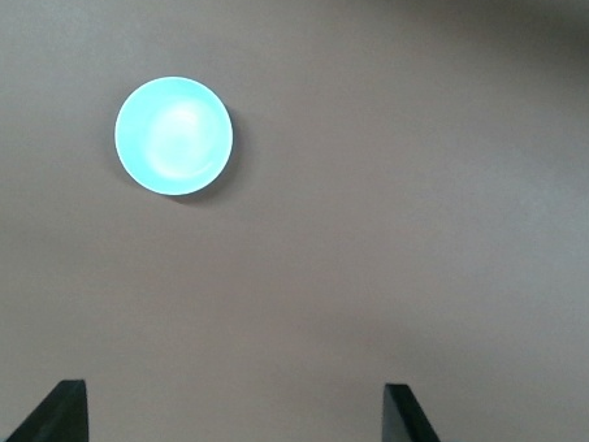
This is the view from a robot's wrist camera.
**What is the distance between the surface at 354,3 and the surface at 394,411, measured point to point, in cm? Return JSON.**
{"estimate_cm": 50.4}

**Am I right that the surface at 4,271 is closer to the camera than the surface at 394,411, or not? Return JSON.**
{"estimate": false}

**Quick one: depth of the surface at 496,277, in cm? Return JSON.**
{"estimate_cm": 58.3}

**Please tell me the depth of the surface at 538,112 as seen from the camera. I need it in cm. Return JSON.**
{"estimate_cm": 56.8}

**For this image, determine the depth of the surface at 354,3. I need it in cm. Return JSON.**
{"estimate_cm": 54.6}

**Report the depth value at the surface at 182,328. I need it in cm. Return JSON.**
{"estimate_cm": 57.0}

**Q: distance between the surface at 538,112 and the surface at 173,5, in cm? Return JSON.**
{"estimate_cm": 42.1}

